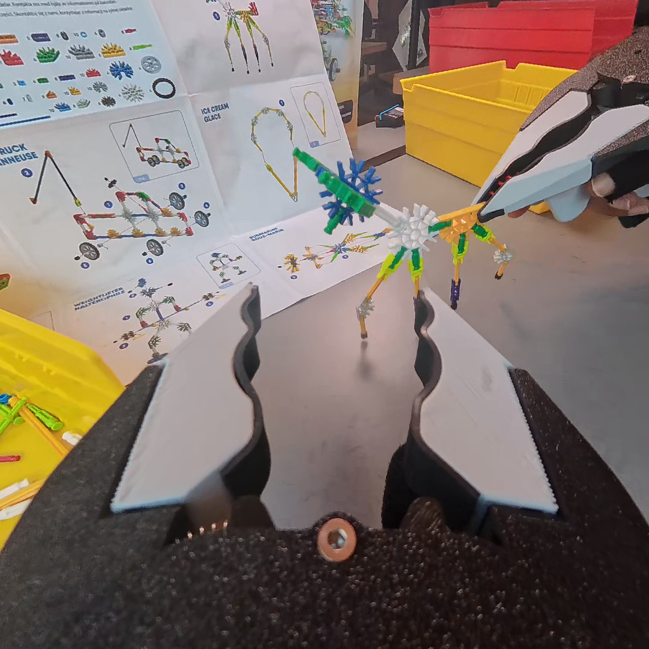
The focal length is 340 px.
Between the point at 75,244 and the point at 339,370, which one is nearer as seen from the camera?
the point at 339,370

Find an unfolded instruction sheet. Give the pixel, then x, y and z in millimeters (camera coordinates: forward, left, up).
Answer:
[113, 139], at (318, 186, 166)

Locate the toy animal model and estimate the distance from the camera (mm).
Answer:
[413,233], 201 mm

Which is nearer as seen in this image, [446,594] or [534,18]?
[446,594]

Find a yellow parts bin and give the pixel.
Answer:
(4, 358)

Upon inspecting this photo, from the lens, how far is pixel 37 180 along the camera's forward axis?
0.30 m

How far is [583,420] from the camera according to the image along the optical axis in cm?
20.9

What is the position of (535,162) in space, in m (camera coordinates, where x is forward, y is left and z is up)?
(0.210, -0.137, 0.104)

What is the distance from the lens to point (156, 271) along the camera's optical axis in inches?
14.79

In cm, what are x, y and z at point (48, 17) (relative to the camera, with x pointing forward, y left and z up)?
(27.2, 20.7, 23.3)

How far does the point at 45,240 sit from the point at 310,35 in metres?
0.36

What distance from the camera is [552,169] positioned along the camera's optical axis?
0.655 feet

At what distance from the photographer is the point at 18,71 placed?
0.884 feet

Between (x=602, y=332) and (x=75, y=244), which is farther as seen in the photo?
(x=75, y=244)

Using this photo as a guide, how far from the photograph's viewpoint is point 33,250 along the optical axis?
1.058 ft

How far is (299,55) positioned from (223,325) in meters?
0.42

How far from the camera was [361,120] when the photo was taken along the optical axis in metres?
0.79

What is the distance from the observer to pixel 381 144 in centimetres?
60.7

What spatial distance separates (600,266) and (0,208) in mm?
536

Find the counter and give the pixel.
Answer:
[595,358]

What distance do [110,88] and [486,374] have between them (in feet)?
1.24
